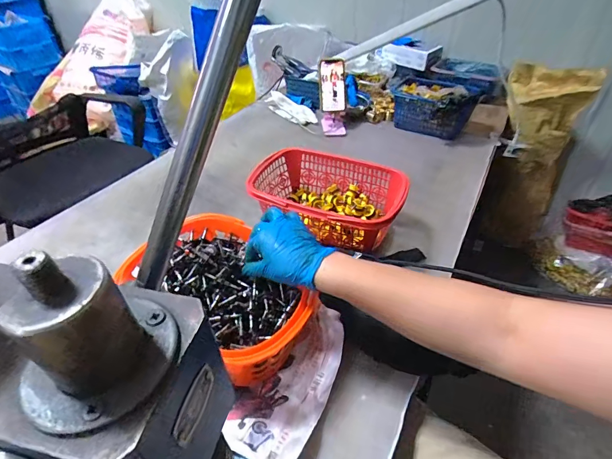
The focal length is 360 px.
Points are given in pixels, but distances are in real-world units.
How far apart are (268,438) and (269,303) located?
155 millimetres

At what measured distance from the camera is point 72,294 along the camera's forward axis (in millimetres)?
113

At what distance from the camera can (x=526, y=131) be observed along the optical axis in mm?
1175

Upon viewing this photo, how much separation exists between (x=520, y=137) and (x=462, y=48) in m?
0.40

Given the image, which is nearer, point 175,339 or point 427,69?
point 175,339

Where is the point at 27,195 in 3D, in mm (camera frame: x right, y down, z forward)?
(-875, -107, 1147)

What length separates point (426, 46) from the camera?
1.24 m

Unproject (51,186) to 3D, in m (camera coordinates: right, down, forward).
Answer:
(-0.842, -0.143, 1.207)

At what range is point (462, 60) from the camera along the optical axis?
125.8 centimetres

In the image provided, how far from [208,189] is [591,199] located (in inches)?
55.35

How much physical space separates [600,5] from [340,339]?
100.5 centimetres

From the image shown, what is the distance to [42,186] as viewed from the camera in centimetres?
118.7

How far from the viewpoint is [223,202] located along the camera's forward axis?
787mm

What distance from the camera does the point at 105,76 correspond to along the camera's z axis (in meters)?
1.66

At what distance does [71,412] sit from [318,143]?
98.6 cm

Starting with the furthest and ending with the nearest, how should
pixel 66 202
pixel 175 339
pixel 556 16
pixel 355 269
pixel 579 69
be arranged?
pixel 66 202
pixel 579 69
pixel 556 16
pixel 355 269
pixel 175 339

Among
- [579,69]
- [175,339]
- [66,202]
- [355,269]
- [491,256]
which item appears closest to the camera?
[175,339]

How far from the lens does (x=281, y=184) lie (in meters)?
0.77

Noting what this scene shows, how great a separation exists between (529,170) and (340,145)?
76.5 centimetres

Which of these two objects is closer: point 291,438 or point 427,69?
point 291,438

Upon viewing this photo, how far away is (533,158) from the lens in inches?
49.11

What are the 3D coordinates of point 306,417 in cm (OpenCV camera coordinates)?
(0.1, 23.2, 44.1)

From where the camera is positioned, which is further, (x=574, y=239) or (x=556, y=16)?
(x=574, y=239)
